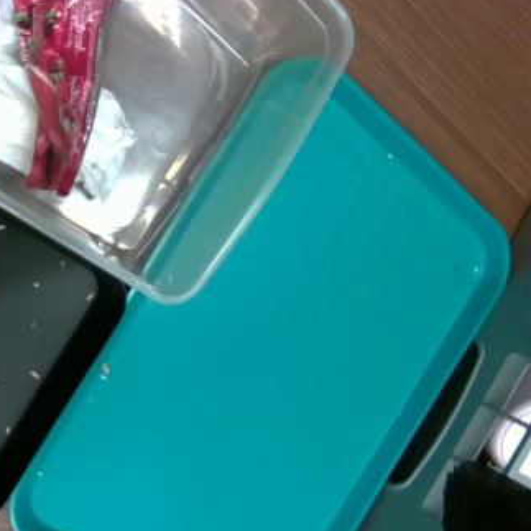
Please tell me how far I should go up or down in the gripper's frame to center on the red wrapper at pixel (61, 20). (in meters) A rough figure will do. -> up by 0.08 meters
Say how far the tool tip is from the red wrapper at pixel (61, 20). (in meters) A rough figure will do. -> 0.27 meters
